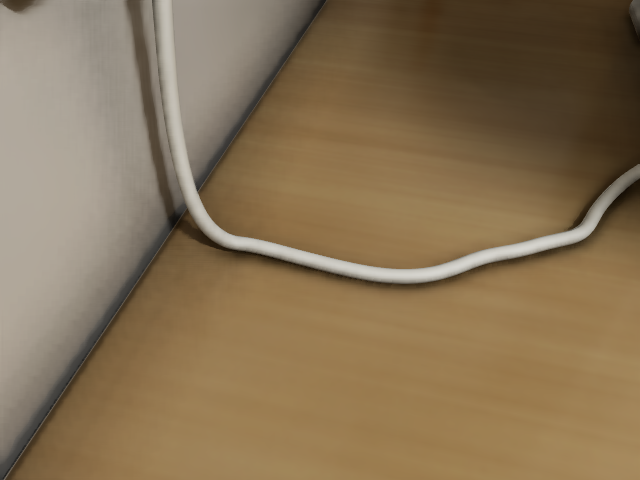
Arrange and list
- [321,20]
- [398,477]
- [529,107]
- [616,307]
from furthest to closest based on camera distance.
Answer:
[321,20] > [529,107] > [616,307] > [398,477]

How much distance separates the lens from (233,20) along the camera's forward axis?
0.950 ft

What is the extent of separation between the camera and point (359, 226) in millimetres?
256

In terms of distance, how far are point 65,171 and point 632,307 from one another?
209mm

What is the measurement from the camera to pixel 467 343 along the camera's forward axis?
0.209m

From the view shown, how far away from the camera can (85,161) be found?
18.9cm

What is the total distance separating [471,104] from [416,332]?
176 mm

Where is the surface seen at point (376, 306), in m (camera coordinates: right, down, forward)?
(0.022, 0.025, 0.222)

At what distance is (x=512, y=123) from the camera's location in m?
0.322

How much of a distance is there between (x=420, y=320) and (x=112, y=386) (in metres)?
0.111

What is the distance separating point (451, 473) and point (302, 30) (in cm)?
33.4

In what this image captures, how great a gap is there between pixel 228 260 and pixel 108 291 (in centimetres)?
4.8

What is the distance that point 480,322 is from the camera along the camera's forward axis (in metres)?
0.216

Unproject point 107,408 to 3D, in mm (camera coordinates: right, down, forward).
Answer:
(-69, 55, 188)

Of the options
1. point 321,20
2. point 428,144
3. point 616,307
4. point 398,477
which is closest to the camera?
point 398,477

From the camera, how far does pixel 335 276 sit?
233 mm

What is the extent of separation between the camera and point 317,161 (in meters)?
0.292

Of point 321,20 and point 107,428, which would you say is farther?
point 321,20

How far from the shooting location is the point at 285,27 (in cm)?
37.7

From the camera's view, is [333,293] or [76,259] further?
[333,293]

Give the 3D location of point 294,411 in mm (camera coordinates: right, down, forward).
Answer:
(-8, 56, 188)

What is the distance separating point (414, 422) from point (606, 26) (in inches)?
14.43

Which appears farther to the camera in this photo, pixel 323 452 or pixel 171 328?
pixel 171 328
